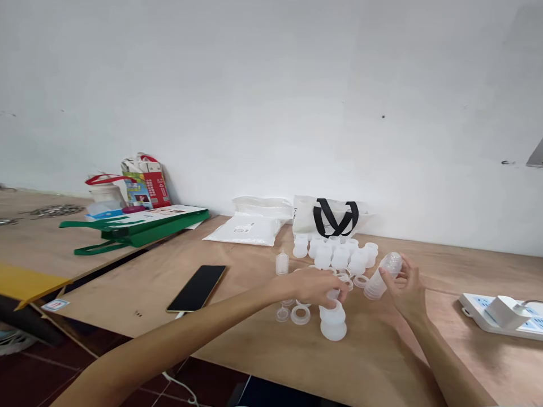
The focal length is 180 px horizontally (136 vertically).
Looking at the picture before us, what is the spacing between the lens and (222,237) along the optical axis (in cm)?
73.6

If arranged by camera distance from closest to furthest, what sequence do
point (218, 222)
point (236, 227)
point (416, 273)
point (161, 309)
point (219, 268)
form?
point (416, 273) → point (161, 309) → point (219, 268) → point (236, 227) → point (218, 222)

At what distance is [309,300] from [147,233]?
2.240ft

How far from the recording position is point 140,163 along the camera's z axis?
920mm

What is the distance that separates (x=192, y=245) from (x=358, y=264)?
595 mm

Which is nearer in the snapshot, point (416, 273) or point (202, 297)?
point (416, 273)

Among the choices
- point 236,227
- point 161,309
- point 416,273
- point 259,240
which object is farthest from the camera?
point 236,227

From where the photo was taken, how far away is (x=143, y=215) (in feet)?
2.72

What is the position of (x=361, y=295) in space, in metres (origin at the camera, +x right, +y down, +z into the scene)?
(0.237, 0.320, 0.437)

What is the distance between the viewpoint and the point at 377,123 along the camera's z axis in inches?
22.04

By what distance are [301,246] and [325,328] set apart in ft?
0.98

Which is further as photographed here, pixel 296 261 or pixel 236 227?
pixel 236 227

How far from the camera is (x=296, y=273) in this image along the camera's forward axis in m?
0.32

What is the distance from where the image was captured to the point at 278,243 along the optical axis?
70.4 centimetres

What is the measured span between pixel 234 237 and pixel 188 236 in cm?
20.9

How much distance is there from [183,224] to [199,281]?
41.2 cm

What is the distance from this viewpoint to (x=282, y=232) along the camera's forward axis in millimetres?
786

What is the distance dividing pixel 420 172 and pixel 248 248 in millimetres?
717

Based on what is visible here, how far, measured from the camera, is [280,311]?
1.340ft

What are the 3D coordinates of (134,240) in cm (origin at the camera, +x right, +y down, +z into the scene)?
(-46.6, 17.2, 71.7)

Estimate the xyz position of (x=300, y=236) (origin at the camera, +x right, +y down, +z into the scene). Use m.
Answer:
(0.099, 0.146, 0.594)

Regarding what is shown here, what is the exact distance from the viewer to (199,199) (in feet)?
3.28
